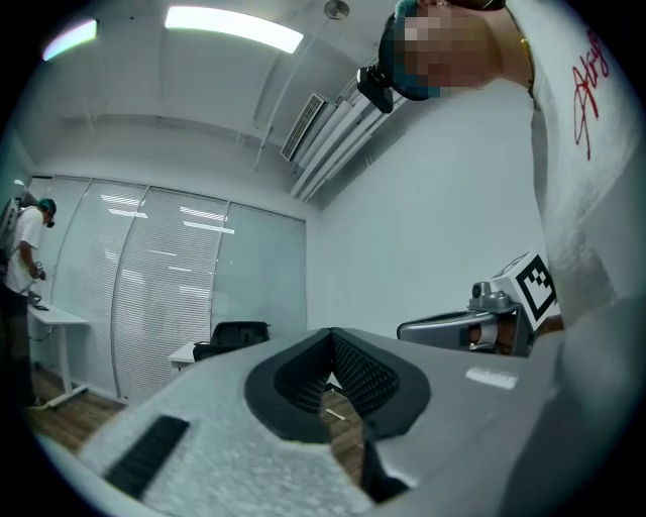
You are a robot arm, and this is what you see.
**Question:** So how far away from us is the chair in this picture? Round it. Write numbers in words.
**Answer:** seventy-three centimetres

**Question:** What's the range from the camera to pixel 218,269? Round it. Write numbers in words.
**Answer:** one hundred fifty-three centimetres

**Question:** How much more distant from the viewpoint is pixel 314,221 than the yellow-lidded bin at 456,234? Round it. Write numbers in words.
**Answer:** no yellow-lidded bin in this image

**Question:** Which is nearest the camera out of pixel 242,146 and pixel 231,255?
**Answer:** pixel 231,255

